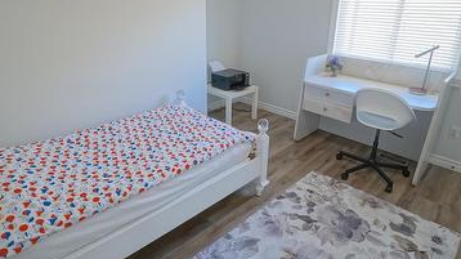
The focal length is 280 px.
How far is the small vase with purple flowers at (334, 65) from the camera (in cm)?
325.5
